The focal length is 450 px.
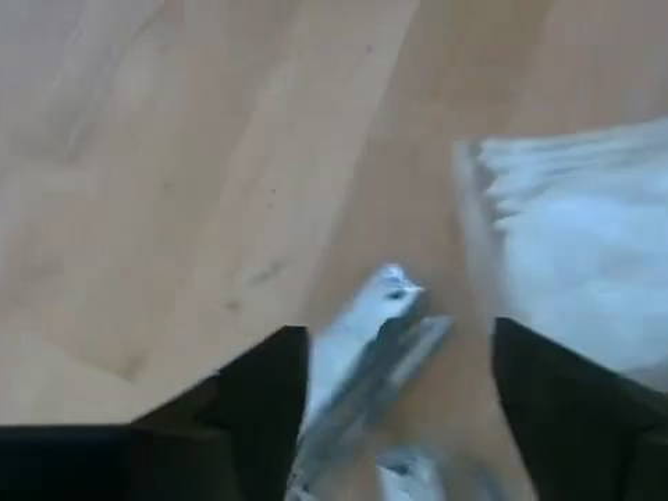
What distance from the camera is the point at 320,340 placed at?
15.3 centimetres

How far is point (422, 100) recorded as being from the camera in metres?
0.167

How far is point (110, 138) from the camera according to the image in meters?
0.188

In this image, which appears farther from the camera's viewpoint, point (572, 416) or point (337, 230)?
point (337, 230)

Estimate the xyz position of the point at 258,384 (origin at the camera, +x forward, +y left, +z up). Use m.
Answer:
(0.072, 0.012, -0.021)

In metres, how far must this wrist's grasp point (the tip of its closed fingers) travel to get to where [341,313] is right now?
0.049

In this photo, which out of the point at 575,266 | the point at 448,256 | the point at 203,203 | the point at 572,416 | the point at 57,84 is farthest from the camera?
the point at 57,84

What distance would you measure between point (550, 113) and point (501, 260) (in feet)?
0.189

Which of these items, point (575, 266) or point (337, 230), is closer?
point (575, 266)

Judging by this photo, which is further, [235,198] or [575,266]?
[235,198]

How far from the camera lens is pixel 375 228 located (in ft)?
0.529

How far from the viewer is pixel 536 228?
137mm

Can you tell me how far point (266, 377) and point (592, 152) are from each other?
0.123 meters

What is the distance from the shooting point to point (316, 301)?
0.526 ft

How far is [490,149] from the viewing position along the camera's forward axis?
0.155 m

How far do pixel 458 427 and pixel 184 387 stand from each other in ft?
0.316

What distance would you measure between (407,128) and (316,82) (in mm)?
41

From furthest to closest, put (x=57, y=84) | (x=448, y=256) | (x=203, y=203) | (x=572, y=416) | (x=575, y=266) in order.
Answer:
(x=57, y=84) → (x=203, y=203) → (x=448, y=256) → (x=575, y=266) → (x=572, y=416)

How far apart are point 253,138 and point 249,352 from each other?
0.367ft

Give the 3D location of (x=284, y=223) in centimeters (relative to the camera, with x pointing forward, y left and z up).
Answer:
(16.8, 1.8, 1.0)

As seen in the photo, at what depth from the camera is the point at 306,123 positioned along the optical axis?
0.570 ft

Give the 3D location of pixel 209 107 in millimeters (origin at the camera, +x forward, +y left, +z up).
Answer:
(183, 50, 57)

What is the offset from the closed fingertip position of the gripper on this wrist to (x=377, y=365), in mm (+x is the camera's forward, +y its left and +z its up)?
(37, 2, -17)

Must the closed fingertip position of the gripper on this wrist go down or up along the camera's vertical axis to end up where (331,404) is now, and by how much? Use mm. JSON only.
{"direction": "down", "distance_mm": 29}

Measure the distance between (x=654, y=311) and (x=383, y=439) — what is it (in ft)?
0.296

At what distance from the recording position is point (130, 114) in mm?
189

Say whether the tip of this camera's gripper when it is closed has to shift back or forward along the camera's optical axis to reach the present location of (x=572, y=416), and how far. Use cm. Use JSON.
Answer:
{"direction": "back", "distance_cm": 3.9}
